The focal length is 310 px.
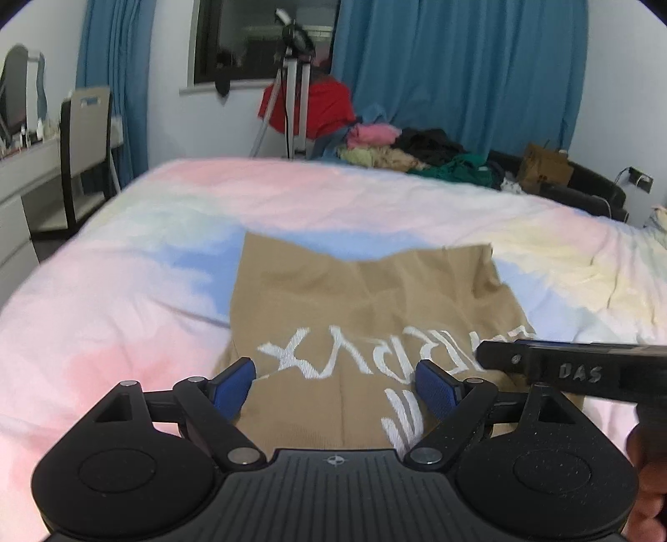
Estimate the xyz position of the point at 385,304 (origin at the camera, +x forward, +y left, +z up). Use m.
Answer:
(0.231, -0.034, -0.009)

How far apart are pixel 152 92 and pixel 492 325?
1966mm

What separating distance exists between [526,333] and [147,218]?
1.557 ft

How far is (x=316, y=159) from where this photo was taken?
1.382 meters

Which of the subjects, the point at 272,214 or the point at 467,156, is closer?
the point at 272,214

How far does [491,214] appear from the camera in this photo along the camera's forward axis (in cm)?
53.4

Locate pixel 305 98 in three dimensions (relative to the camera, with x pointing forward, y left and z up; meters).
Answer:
(1.103, 0.139, 0.797)

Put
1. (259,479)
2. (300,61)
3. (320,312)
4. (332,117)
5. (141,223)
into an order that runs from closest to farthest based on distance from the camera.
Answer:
(259,479)
(320,312)
(141,223)
(300,61)
(332,117)

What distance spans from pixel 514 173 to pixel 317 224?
1.763 metres

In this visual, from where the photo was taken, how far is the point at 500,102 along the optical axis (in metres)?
1.390

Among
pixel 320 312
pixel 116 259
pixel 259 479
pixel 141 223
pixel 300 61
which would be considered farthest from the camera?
pixel 300 61

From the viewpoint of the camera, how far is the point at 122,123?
1.204 meters

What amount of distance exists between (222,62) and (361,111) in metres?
0.885

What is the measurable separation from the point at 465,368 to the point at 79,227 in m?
1.424

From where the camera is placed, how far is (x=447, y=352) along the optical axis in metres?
0.185

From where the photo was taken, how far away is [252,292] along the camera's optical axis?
0.704ft

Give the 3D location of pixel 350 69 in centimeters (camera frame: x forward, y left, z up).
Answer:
(126.9, -5.4, 111.0)

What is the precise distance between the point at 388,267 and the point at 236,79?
5.592ft

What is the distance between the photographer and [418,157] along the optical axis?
1.273 m

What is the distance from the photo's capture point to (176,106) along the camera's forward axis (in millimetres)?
1354

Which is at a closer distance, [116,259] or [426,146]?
[116,259]

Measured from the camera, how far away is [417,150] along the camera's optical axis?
1.283 m

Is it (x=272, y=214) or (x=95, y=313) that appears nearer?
(x=95, y=313)
